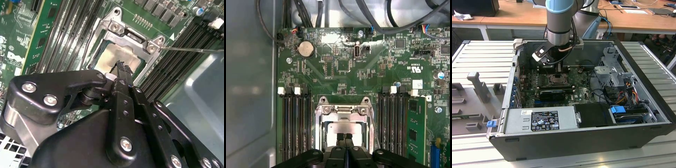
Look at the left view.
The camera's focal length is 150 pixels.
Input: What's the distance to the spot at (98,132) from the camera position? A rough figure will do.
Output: about 3 inches
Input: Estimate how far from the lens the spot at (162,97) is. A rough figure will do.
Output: about 8 inches
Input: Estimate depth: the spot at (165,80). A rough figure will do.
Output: about 7 inches
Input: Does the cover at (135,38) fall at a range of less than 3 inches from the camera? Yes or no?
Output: no
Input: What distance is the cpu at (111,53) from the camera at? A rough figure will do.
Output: about 6 inches
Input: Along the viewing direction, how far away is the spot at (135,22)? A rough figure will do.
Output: about 6 inches
